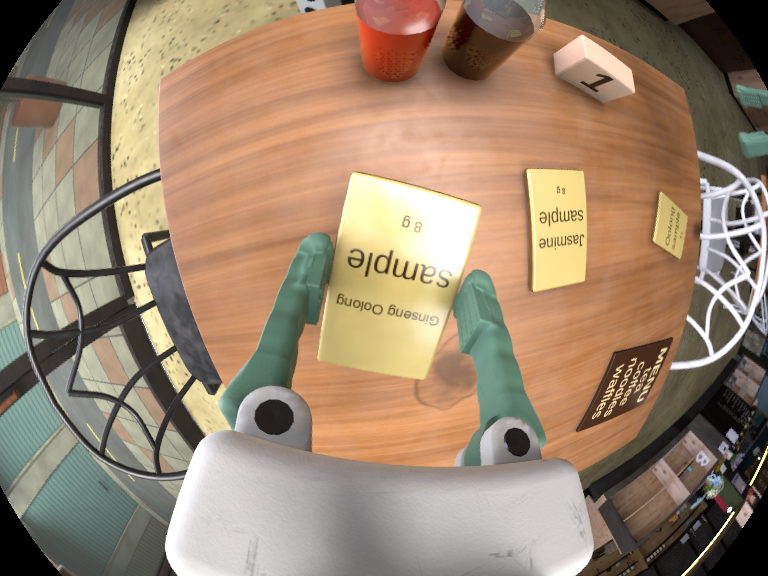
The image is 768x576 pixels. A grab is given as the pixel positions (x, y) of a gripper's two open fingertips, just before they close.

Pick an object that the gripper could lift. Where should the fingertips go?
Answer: [[570, 36], [609, 114]]

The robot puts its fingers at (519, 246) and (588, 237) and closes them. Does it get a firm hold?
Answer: Yes

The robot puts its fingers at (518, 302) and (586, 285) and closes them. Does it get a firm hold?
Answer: No

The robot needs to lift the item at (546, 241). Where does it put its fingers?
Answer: [[517, 232], [589, 225]]

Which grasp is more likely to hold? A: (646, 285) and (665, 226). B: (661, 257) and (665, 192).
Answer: B

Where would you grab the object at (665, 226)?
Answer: [[663, 259], [673, 198]]

